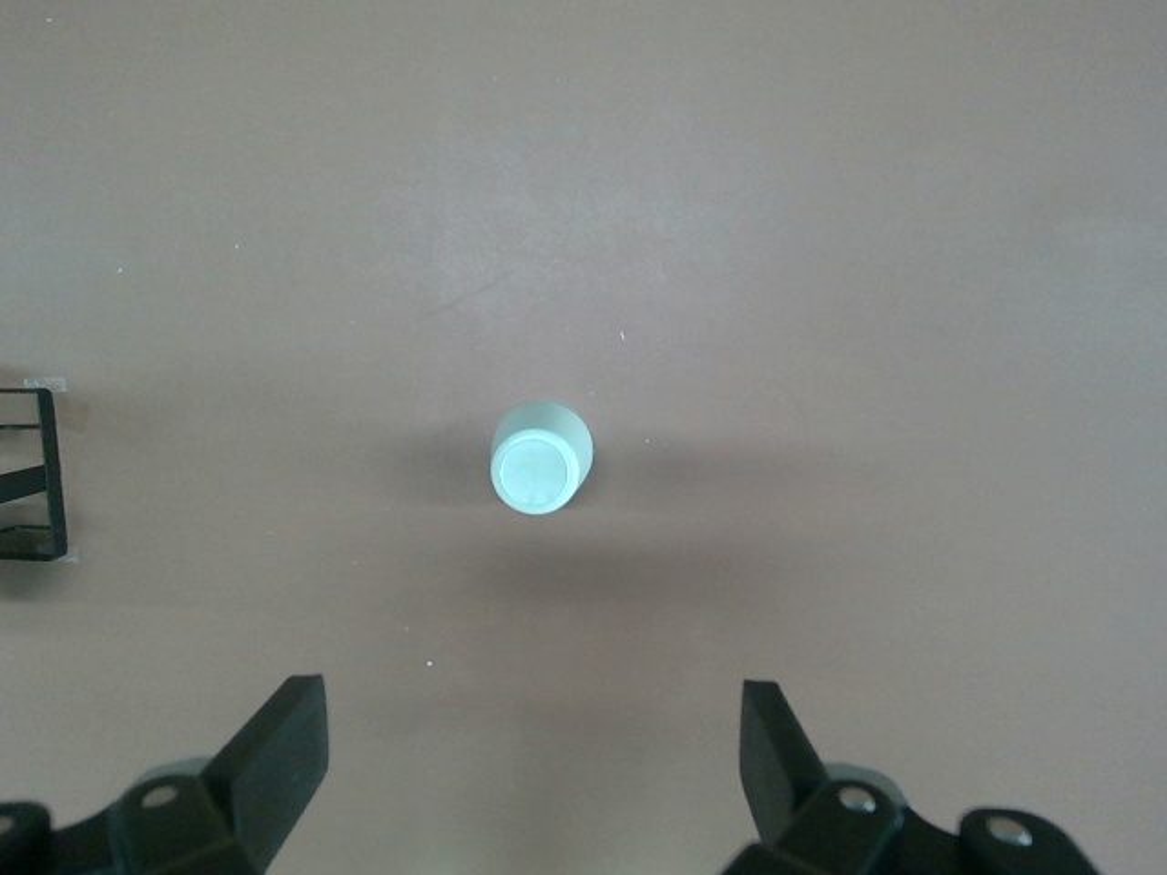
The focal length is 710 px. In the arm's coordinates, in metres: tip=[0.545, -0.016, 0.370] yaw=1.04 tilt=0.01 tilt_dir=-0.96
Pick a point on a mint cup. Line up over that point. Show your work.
Mint cup: at (538, 460)
Going straight down, the gripper lands at: (569, 476)
Offset right in the picture ~ -0.019 m
Offset up in the picture ~ 0.011 m
Picture right, in the arm's axes = (cos(yaw), sin(yaw)) = (cos(1.04), sin(1.04)) = (0.506, 0.862)
Picture up, in the arm's axes = (-sin(yaw), cos(yaw)) = (-0.862, 0.506)
Move = offset right * picture right + offset up * picture up = -0.019 * (0.506, 0.862) + 0.011 * (-0.862, 0.506) = (-0.019, -0.011) m
Target = tip + move = (0.545, -0.016) + (-0.019, -0.011) = (0.526, -0.027) m
Length of the move = sqrt((-0.019)**2 + (-0.011)**2) = 0.022 m
Lined up before the move (within 0.02 m)? 0.022 >= 0.02, so no
